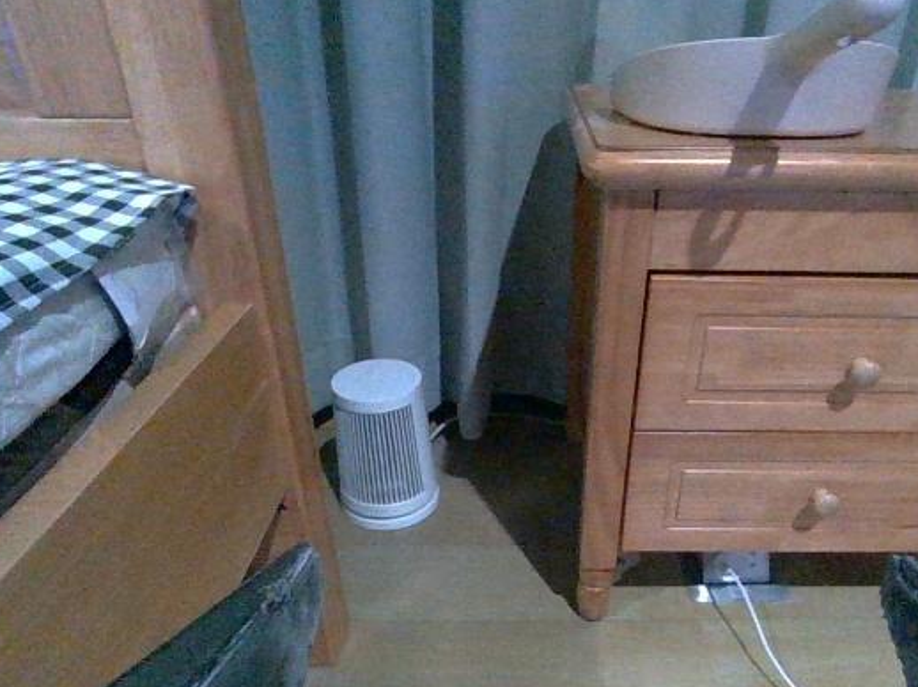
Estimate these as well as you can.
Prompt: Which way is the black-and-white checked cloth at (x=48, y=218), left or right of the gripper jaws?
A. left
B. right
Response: A

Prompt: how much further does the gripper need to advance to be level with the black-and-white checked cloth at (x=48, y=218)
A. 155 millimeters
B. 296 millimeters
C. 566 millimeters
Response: B

